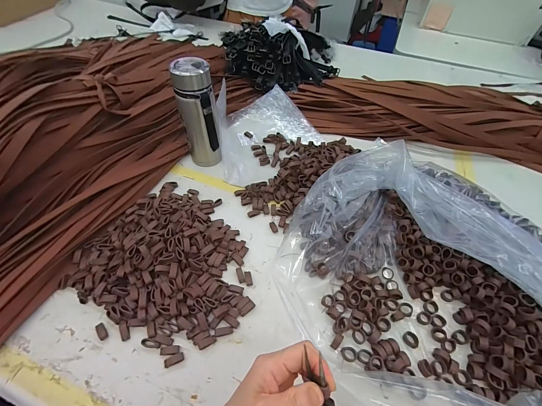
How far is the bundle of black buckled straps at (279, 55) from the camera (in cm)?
75.3
